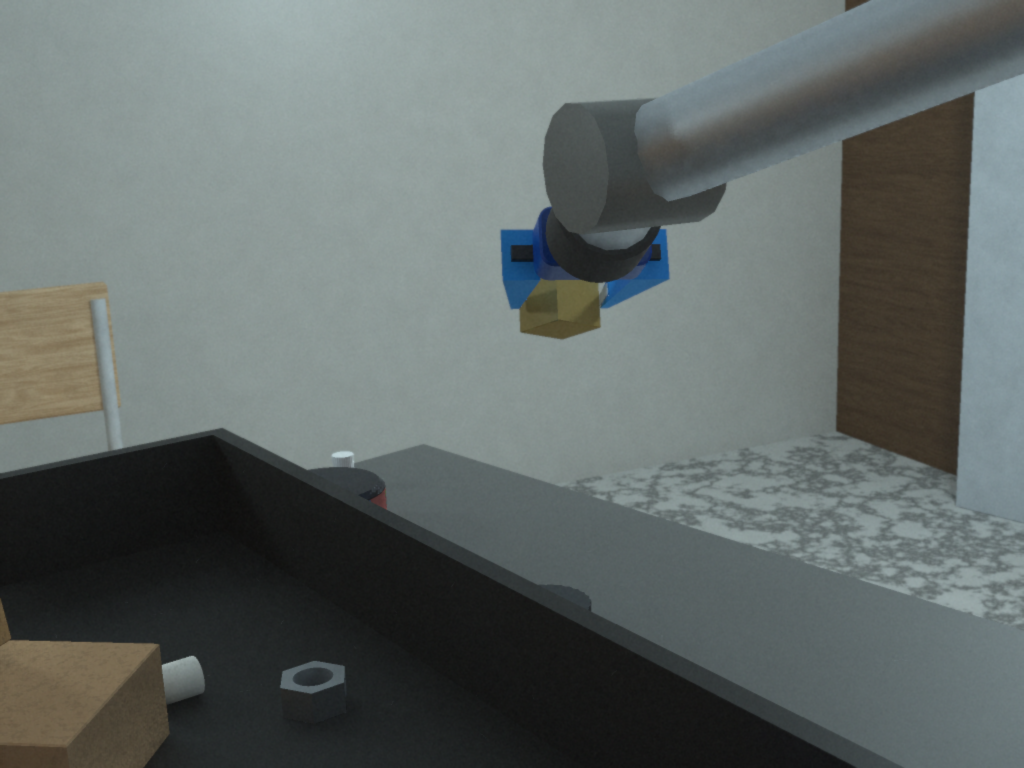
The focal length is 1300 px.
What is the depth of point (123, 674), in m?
0.605
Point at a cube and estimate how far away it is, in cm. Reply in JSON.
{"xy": [561, 309], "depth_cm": 95.8}
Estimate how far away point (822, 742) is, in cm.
47.8
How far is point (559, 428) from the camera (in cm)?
383.7
